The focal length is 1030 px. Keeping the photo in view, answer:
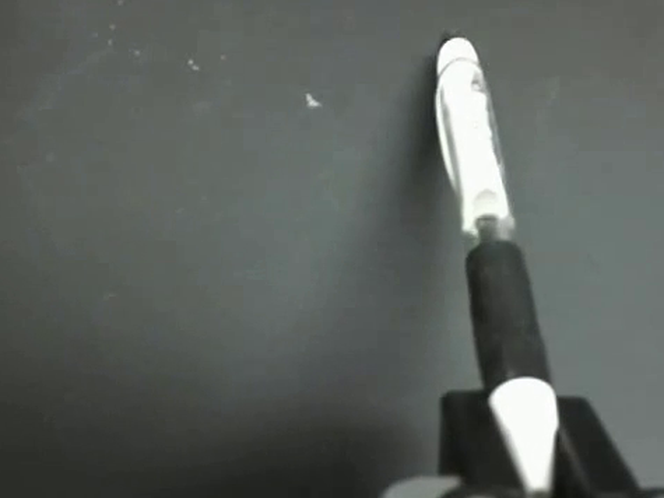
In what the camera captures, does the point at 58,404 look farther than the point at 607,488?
Yes

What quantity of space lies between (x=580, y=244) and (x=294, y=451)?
0.085 metres

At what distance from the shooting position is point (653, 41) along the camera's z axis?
26.4 cm

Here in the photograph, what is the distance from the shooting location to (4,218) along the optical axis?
23.1cm

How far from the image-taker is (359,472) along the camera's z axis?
223mm

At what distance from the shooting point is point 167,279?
23.1 centimetres

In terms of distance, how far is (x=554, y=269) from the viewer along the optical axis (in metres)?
0.243

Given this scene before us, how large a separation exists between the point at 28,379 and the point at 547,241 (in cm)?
12.3

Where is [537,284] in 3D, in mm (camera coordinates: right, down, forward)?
(48, 9, 241)

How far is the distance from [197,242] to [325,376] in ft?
0.138

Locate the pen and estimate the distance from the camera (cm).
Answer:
(496, 259), 18.8 cm

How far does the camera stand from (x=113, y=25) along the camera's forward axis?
248 millimetres

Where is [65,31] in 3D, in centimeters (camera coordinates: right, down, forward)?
(-6.2, -5.0, 24.7)

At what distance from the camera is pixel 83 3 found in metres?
0.249

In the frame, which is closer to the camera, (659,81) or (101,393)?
(101,393)

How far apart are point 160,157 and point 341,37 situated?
54 millimetres

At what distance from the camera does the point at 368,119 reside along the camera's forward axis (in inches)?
9.79

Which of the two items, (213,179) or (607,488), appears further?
(213,179)
